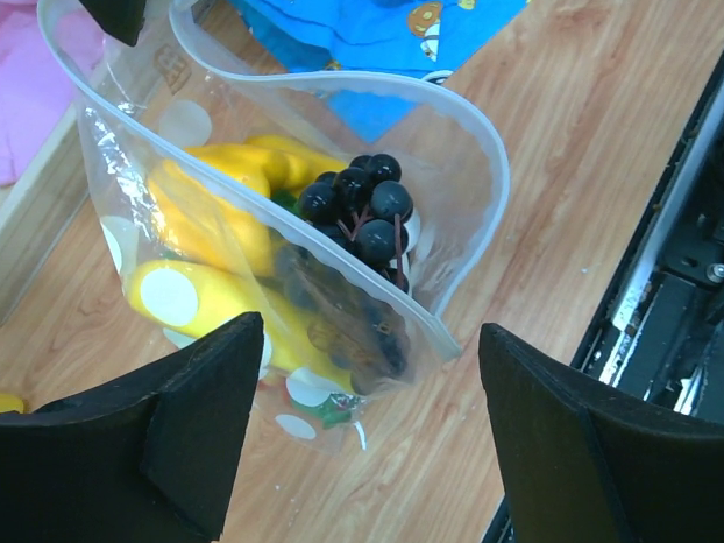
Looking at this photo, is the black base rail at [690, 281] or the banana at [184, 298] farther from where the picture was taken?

the black base rail

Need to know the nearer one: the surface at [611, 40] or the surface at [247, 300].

the surface at [247, 300]

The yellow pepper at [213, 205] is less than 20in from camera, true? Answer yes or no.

yes

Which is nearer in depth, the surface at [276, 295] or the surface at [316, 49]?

the surface at [276, 295]

